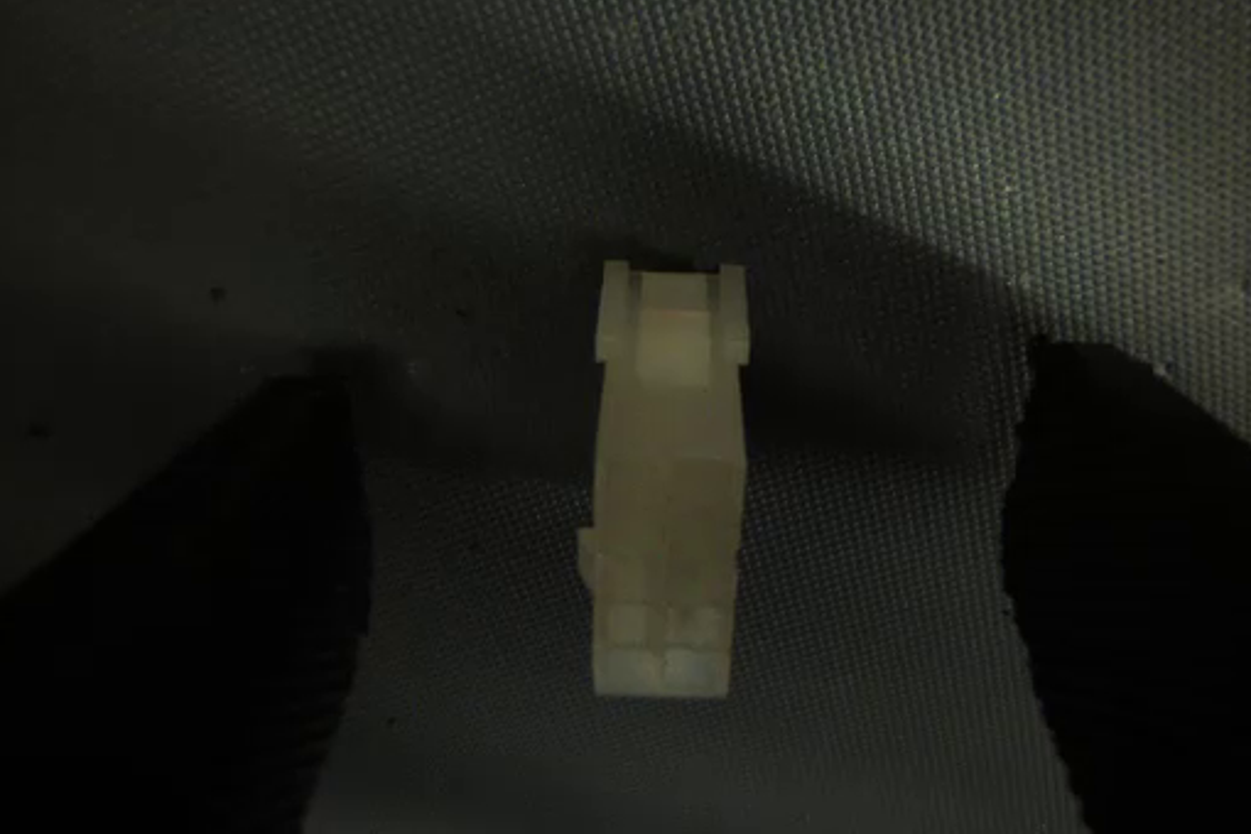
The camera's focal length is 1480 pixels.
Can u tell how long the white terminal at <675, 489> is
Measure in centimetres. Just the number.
3.1
